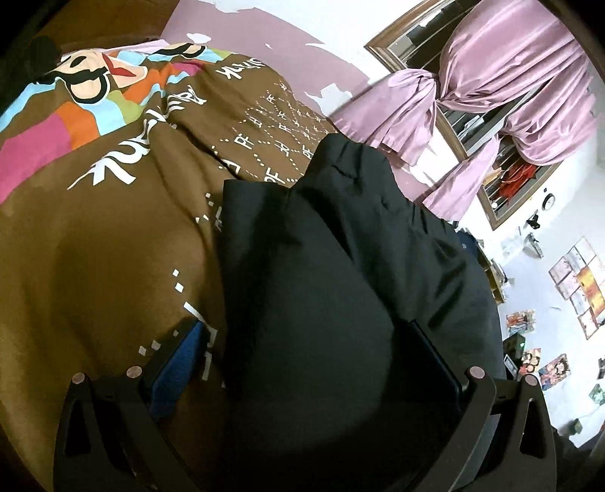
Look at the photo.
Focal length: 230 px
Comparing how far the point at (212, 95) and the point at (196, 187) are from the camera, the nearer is the point at (196, 187).
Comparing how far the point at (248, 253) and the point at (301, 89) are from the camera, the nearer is the point at (248, 253).
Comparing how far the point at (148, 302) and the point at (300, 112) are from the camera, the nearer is the point at (148, 302).
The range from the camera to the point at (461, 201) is one hundred twenty-four centimetres.
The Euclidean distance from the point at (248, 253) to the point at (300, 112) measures seventy-three centimetres.
